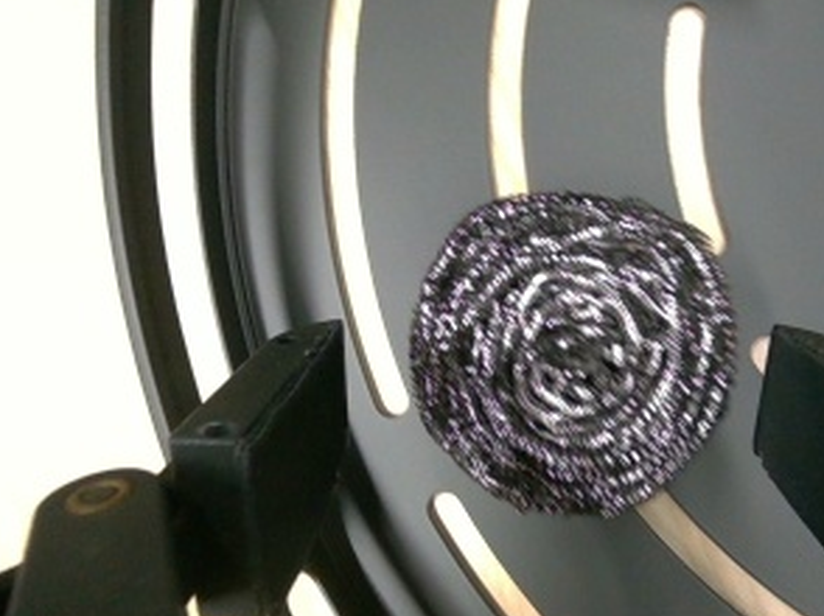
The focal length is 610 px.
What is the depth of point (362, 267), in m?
0.15
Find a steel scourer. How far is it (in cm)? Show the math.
Position in the image: (573, 348)
Opposite edges: (409, 346), (734, 362)
Size in the image = √((734 − 409)² + (362 − 346)²) = 325 px
Real size ≈ 5.7 cm
Distance from the camera = focal length × real size / size in the image = 610 × 5.7 / 325 = 10.7 cm
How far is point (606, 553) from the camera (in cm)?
13.8
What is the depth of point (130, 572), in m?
0.05
